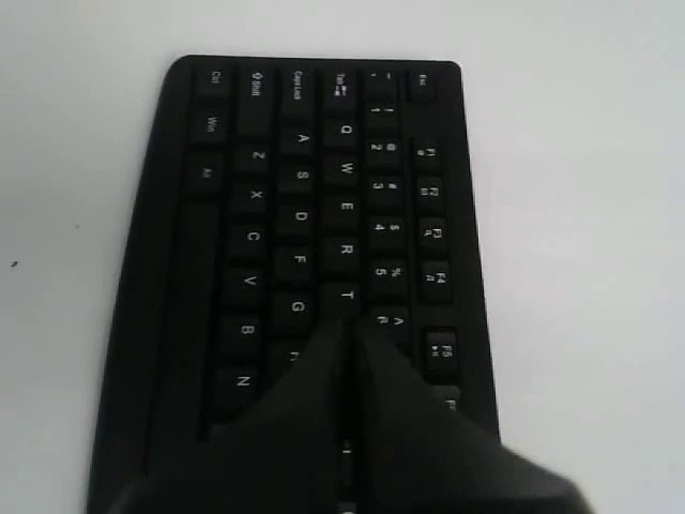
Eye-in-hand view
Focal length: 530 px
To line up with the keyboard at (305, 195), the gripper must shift left.
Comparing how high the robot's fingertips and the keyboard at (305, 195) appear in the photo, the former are lower.
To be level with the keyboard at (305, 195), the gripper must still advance 11 cm.
